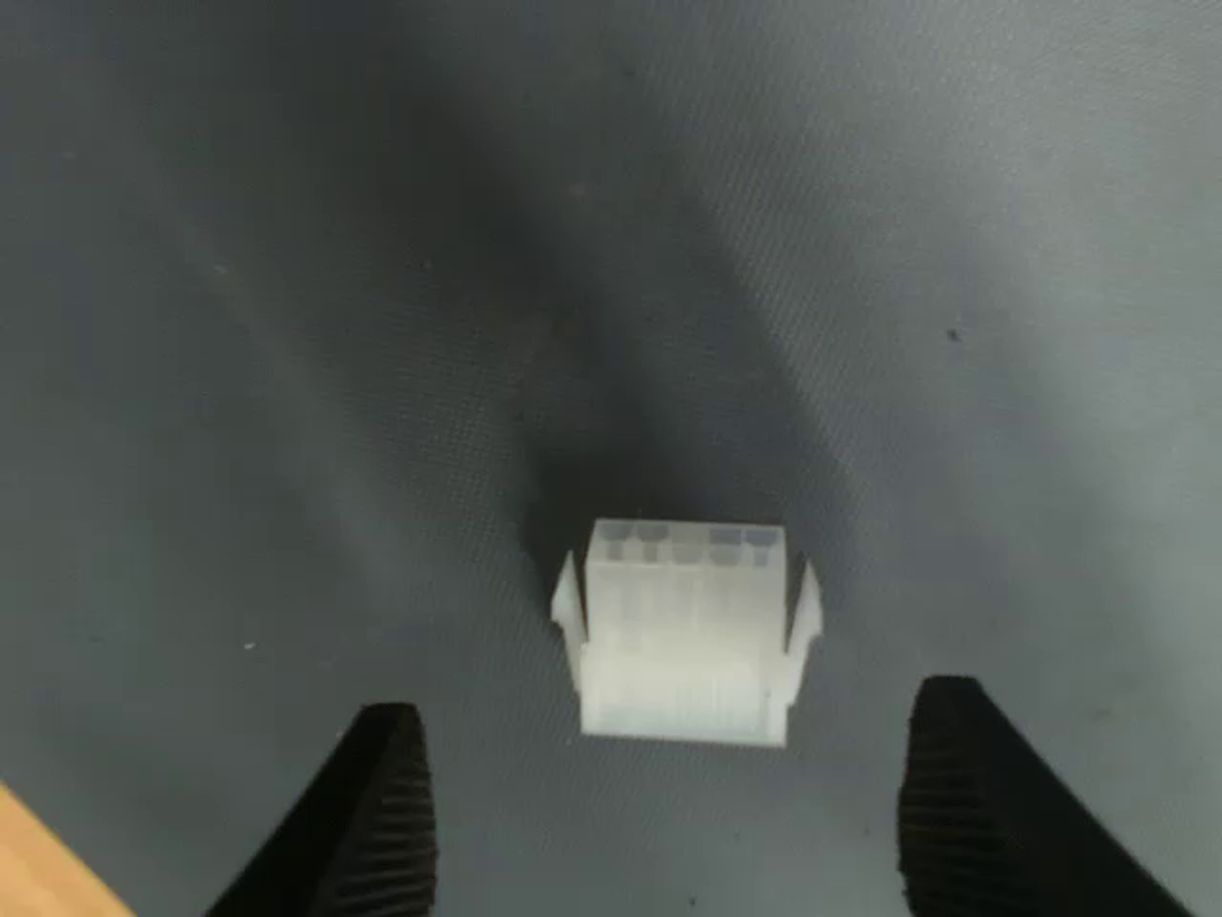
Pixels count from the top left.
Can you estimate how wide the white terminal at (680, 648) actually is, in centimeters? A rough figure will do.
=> 3 cm
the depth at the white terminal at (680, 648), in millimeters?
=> 133 mm
